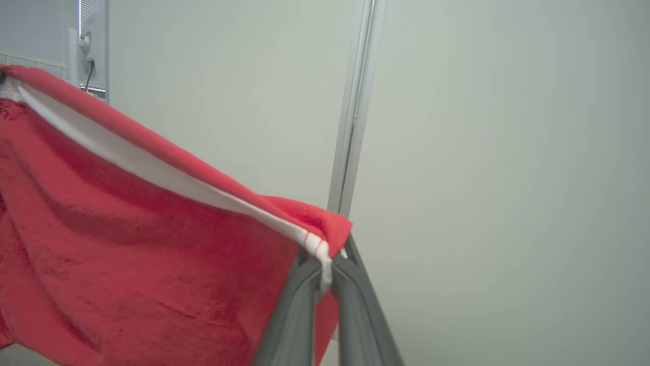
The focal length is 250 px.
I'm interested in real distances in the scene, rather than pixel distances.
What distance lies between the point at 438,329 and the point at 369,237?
0.309 m

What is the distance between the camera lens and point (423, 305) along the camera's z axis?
0.681 metres

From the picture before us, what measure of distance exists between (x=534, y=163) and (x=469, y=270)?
287 millimetres

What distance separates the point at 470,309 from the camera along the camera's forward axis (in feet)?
2.092

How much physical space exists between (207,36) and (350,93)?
497 millimetres

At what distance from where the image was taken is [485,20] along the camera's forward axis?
0.526 m

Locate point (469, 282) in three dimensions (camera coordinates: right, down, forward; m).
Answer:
(0.364, 0.198, 0.628)

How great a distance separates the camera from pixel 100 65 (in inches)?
48.30

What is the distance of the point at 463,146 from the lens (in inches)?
23.11

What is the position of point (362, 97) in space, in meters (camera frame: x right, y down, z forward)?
(0.095, -0.278, 0.651)

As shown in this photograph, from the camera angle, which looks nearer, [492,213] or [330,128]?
[492,213]

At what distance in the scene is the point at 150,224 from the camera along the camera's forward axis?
0.492 feet

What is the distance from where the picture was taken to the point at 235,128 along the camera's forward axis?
786mm

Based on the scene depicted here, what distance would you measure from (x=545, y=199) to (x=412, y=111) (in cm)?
35.6

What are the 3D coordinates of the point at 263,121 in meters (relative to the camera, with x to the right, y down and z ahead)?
(-0.186, -0.250, 0.753)

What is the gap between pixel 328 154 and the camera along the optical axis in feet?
2.317

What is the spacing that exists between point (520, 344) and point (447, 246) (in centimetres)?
29.9

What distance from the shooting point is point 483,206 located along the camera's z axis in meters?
0.591

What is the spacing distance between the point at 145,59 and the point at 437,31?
0.938 meters

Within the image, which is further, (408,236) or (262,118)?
(262,118)

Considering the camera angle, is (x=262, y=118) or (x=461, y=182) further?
(x=262, y=118)
